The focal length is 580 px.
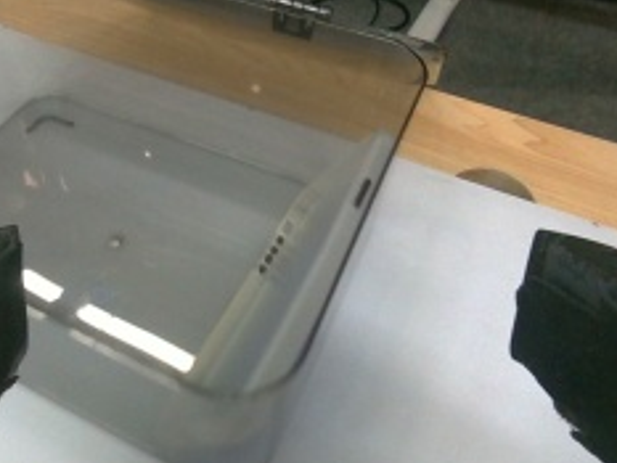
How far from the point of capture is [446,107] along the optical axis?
0.413 m

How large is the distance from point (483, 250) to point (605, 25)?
160.6 cm

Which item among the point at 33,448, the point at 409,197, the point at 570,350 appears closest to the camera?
the point at 570,350

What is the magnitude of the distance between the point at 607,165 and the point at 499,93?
3.661ft

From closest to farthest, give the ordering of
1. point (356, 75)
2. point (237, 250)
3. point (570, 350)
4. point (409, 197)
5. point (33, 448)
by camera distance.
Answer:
1. point (570, 350)
2. point (33, 448)
3. point (356, 75)
4. point (237, 250)
5. point (409, 197)

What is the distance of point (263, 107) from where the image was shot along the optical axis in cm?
30.3

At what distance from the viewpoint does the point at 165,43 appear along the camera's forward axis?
0.294 metres

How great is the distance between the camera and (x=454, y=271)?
302mm

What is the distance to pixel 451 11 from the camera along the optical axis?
1.588 metres

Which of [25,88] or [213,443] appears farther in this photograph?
[25,88]

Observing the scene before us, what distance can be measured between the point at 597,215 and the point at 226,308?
0.230m

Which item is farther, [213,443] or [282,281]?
[282,281]

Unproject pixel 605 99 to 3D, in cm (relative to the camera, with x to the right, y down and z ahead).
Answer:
(67.9, -31.0, 146.8)

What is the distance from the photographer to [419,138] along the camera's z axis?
0.389 meters

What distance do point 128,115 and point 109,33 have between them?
5.4 cm

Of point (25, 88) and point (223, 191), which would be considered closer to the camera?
point (223, 191)

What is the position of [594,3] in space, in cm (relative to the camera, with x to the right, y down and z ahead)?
(77.1, -62.7, 172.0)

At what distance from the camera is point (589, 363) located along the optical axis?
0.084m

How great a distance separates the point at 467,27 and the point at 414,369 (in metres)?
1.506

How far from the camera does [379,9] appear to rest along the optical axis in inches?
63.58

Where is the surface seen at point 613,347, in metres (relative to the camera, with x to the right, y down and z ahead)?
(0.038, 0.015, 0.080)

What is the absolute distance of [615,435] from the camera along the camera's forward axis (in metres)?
0.081

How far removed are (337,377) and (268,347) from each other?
32 mm
